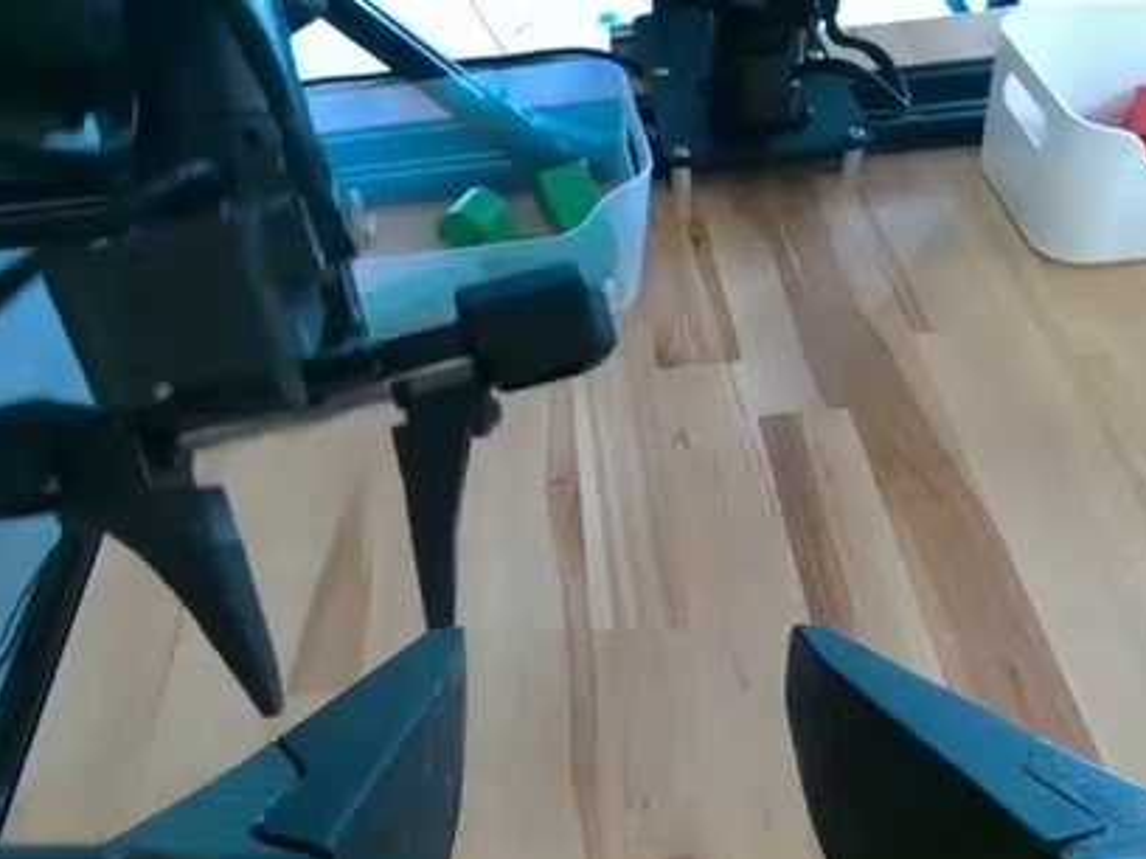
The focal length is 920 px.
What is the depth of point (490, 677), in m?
0.362
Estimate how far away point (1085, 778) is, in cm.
6.8
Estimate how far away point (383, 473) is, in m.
0.438
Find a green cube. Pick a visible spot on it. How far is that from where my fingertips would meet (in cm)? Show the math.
Where the fingertips would meet: at (641, 662), depth: about 10.9 cm
Green cube: at (473, 223), depth: about 53.4 cm
Forward = object depth - fingertip depth = 53.4 - 10.9 = 42.5 cm
Right of the fingertips: about -5.7 cm
Down from the fingertips: about -18.5 cm
Total distance = sqrt(forward^2 + right^2 + down^2) = sqrt(42.5^2 + (-5.7)^2 + (-18.5)^2) = 46.7 cm
